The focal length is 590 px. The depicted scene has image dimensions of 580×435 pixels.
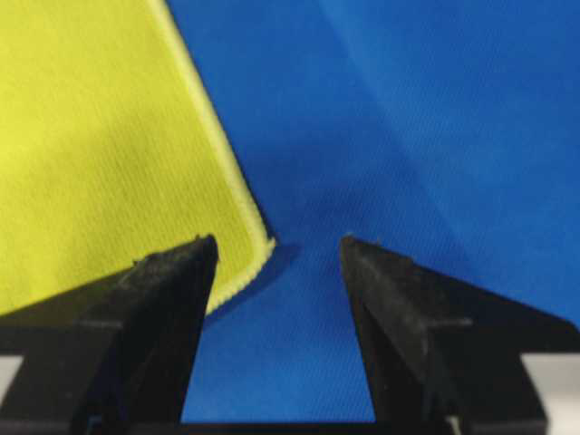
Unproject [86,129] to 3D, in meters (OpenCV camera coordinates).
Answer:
(-0.080, -0.039, 0.235)

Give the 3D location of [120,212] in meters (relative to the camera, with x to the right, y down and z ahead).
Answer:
(-0.064, -0.005, 0.228)

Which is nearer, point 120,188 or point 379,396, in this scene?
point 379,396

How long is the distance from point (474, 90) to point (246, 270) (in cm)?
11.3

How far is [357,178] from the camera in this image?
22.9 centimetres

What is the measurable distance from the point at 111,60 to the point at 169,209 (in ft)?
0.22

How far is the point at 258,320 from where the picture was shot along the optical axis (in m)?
0.22

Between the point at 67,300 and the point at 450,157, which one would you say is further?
the point at 450,157

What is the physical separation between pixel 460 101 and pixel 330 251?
0.08 meters

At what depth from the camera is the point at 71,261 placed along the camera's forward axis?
0.744 feet

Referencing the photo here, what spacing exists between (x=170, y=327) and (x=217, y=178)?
0.12 m

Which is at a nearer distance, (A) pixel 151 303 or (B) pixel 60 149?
(A) pixel 151 303

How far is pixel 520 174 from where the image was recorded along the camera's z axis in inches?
8.78

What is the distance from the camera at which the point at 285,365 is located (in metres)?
0.22

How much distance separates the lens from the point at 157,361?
12.2 centimetres

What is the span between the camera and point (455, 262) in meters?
0.22

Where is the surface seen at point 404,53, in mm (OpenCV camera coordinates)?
(48, -69, 237)

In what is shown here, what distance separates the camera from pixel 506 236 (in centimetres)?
22.0

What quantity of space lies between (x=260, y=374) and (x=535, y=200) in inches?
4.79

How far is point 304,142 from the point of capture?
0.763 feet

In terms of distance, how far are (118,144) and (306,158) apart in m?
0.07
